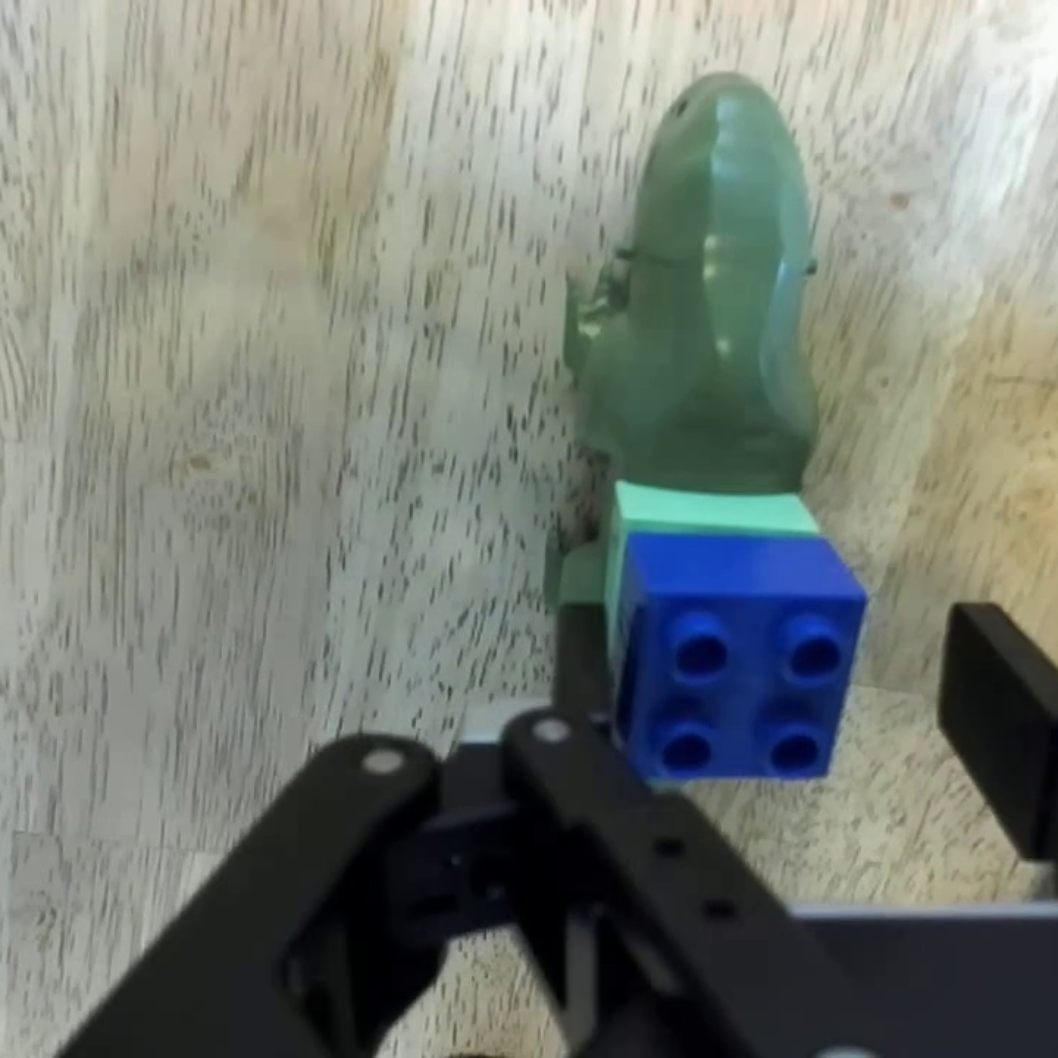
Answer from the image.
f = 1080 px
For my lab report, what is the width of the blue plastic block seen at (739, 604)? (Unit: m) 0.032 m
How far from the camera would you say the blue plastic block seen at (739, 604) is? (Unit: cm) 15.0 cm
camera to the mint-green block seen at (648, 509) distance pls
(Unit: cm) 17.5 cm
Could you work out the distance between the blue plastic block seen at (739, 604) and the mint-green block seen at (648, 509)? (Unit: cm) 3.1 cm
